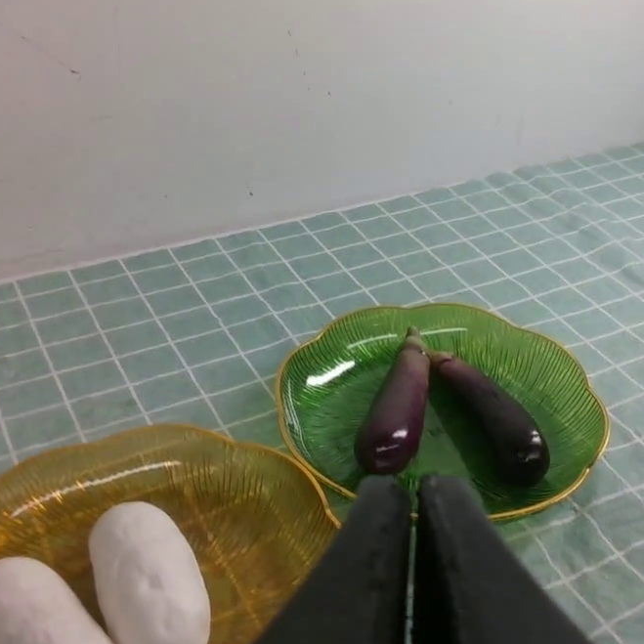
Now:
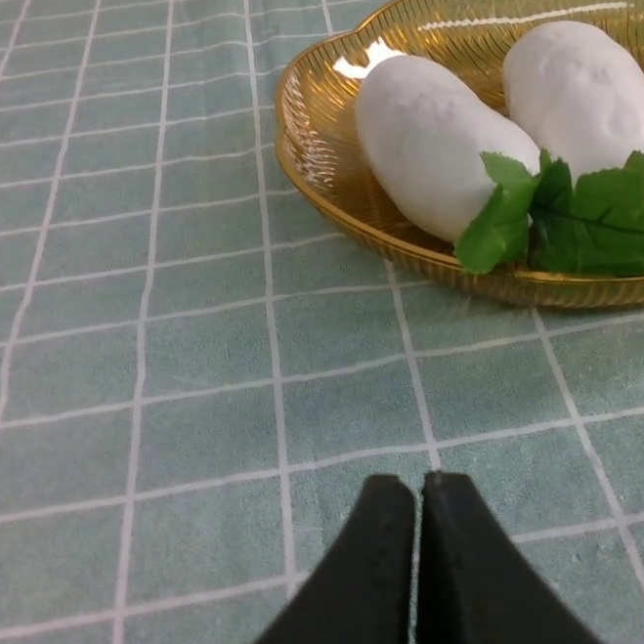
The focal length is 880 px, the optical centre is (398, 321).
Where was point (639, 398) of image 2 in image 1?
out of view
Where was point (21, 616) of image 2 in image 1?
out of view
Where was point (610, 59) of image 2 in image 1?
[163, 560]
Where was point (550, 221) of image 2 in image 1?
out of view
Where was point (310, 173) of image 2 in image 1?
out of view
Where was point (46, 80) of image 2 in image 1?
out of view
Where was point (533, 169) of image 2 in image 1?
out of view
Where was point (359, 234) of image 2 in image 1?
out of view
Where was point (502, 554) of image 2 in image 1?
on the gripper
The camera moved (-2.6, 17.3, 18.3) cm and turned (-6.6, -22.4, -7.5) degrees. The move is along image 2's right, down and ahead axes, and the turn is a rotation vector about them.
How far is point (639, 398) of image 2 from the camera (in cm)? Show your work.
In image 1: out of view, so can't triangulate
Depth by eye ≈ 28.7 cm
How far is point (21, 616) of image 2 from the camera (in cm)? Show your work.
In image 1: out of view, so can't triangulate
Depth by eye ≈ 24.6 cm
